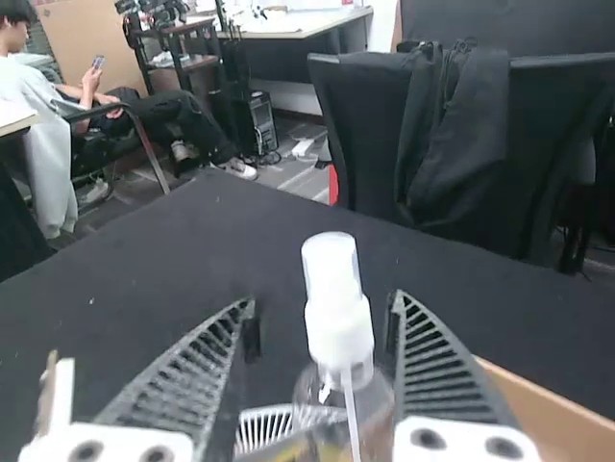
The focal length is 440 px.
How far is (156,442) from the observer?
7.3cm

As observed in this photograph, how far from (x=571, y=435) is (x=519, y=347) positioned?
0.310 ft

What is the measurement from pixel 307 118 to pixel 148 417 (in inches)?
106.89

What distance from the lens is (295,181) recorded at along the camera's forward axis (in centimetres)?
205.5

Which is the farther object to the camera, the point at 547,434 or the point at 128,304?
the point at 128,304

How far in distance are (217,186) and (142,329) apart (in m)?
0.29

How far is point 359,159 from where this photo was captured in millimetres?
780

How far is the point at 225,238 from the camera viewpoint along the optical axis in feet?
1.92

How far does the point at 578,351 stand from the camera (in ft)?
1.23

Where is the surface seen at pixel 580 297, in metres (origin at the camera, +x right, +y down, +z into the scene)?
(0.269, 0.069, 0.422)

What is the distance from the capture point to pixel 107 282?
546mm

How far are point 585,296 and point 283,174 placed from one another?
5.800 ft

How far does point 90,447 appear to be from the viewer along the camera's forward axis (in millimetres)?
71

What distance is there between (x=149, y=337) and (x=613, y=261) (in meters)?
1.43

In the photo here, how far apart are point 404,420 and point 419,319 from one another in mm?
29

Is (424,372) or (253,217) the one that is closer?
(424,372)

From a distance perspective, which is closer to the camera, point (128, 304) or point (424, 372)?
point (424, 372)

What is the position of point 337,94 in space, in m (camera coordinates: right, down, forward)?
(0.059, -0.215, 0.718)

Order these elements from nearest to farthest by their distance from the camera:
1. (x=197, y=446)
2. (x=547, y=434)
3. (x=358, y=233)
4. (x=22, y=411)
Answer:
1. (x=197, y=446)
2. (x=547, y=434)
3. (x=22, y=411)
4. (x=358, y=233)

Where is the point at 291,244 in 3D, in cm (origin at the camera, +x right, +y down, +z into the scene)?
(-1.3, 2.4, 55.2)

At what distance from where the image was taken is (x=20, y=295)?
0.55 metres

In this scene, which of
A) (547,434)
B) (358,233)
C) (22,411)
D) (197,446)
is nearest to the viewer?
(197,446)

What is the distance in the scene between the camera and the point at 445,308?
0.44 meters
